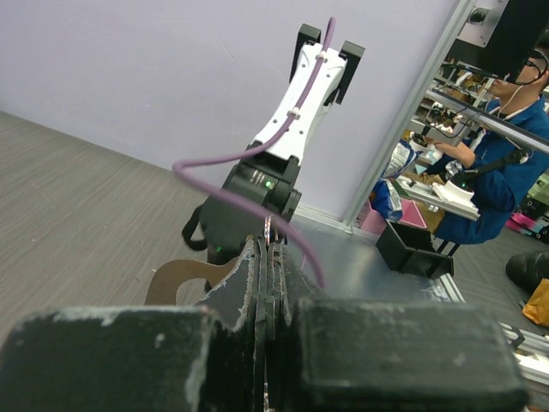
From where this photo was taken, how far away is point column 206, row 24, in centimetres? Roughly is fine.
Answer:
around 73 centimetres
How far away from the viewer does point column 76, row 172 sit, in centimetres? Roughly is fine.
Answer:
around 73 centimetres
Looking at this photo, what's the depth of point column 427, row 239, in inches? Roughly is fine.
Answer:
around 35 inches
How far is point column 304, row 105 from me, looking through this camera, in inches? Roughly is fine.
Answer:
around 16 inches
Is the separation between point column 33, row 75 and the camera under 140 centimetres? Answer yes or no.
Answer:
yes
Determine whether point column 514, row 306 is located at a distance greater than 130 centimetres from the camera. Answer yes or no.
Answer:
yes
